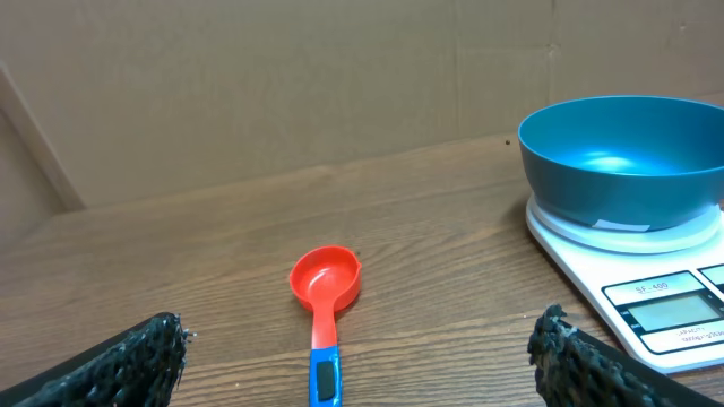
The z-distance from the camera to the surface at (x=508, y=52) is 55 centimetres.
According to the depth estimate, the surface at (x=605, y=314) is 26 centimetres from the camera.
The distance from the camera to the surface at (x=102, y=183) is 61 centimetres.
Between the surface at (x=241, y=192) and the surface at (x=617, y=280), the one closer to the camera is the surface at (x=617, y=280).
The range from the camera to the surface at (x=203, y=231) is 50 centimetres.
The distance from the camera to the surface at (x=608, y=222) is 29 centimetres.
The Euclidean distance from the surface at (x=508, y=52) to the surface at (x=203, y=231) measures 51 centimetres.
